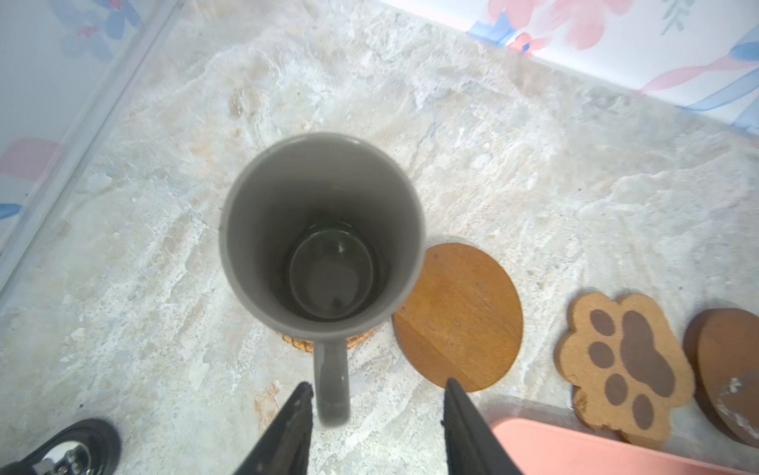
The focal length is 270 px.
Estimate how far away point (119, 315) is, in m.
0.19
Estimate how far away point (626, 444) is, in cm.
20.2
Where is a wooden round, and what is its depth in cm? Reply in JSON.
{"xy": [457, 322], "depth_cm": 21.2}
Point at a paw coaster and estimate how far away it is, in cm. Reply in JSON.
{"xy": [620, 357], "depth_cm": 22.4}
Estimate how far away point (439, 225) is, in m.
0.24
